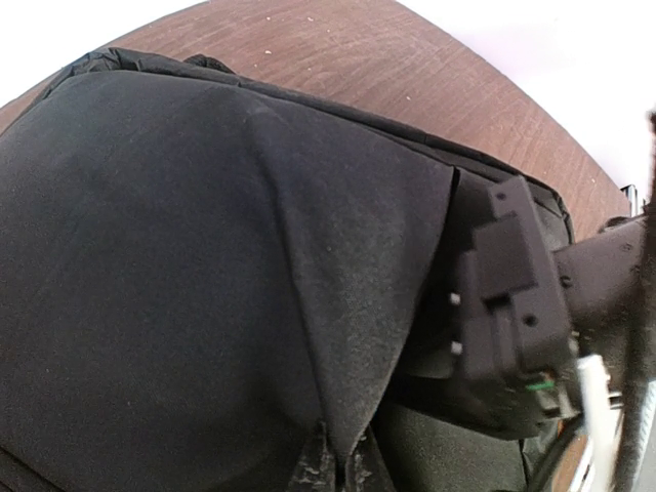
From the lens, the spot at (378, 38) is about 0.415 meters away.
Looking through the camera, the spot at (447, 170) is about 0.166 meters away.
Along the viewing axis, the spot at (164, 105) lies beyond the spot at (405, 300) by 0.038 meters.
